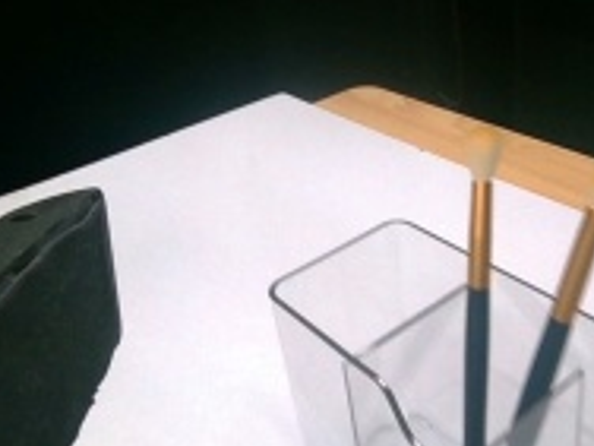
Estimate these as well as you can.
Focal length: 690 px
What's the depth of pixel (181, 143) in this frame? Around 602 millimetres
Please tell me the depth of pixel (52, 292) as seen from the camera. Around 79 millimetres
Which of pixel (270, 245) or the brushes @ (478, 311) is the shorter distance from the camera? The brushes @ (478, 311)
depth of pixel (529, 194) Around 453 millimetres
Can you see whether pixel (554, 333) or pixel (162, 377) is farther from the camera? Pixel (162, 377)
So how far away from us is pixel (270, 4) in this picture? Around 1318 millimetres
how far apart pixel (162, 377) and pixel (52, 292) Around 292 millimetres
